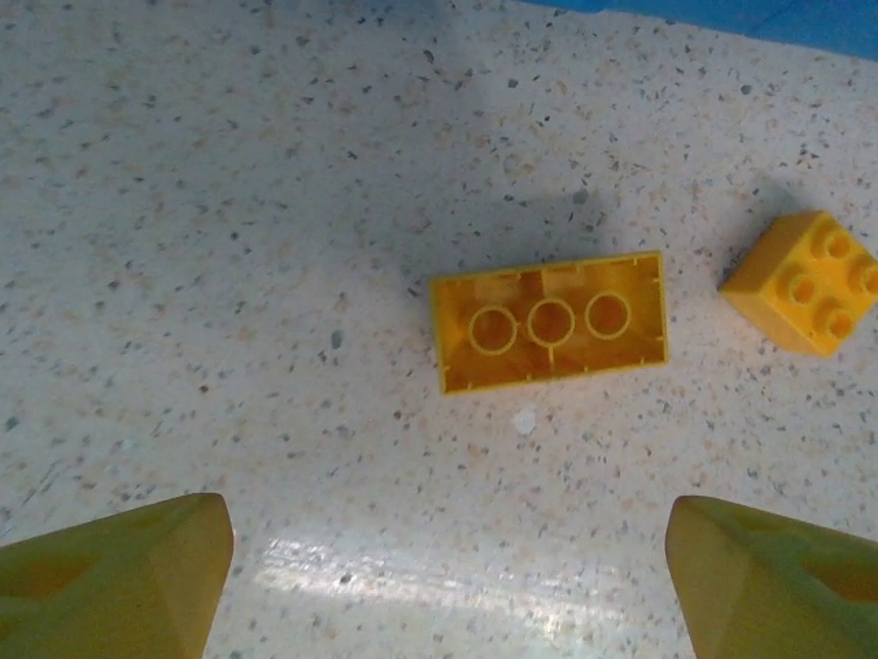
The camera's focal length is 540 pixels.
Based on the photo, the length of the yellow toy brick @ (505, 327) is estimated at 63 mm.
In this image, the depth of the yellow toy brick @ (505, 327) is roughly 146 mm.
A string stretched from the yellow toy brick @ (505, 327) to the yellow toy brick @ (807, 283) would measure 89 mm.
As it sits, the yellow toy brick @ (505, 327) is 23 mm tall.
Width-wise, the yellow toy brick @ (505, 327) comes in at 31 mm.
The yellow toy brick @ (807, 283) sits 152 mm from the camera.
